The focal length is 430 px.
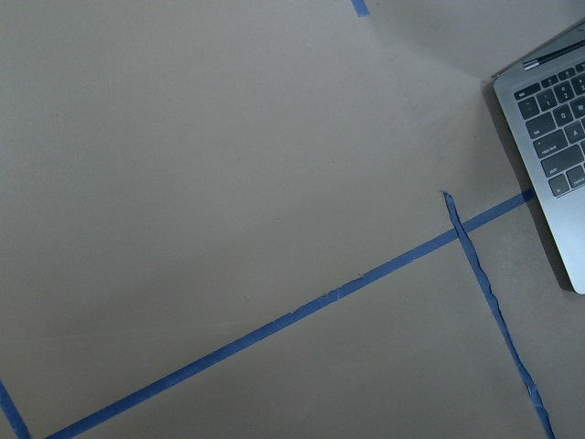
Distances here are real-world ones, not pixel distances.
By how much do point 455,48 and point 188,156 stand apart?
0.254m

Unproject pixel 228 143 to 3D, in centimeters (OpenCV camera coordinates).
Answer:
(-5.4, -6.6, 35.7)

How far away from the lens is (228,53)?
0.356 m

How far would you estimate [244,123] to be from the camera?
35.9 centimetres

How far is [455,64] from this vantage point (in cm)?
38.0

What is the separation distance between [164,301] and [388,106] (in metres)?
0.254

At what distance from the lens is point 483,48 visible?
382mm

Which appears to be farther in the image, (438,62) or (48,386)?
(438,62)

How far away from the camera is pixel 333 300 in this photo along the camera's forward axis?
36.9 centimetres

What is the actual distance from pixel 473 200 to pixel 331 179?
0.131m

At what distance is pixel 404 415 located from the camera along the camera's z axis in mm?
378

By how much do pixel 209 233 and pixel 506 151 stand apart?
276 mm

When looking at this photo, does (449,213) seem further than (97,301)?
Yes

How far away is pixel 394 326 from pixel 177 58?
294mm

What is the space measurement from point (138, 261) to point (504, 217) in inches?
12.72

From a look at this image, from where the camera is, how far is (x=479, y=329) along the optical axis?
38.5cm

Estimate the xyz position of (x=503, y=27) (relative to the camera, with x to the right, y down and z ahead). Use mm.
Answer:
(191, -176, 384)

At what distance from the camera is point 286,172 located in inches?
14.30

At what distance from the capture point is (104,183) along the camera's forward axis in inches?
13.62

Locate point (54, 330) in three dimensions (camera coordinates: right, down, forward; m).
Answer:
(-0.193, 0.088, 0.343)
